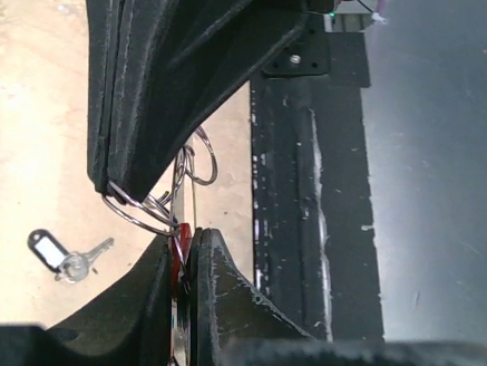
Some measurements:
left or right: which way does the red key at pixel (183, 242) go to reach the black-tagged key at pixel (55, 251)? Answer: Left
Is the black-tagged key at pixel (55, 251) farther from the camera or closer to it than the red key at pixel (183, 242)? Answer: Farther
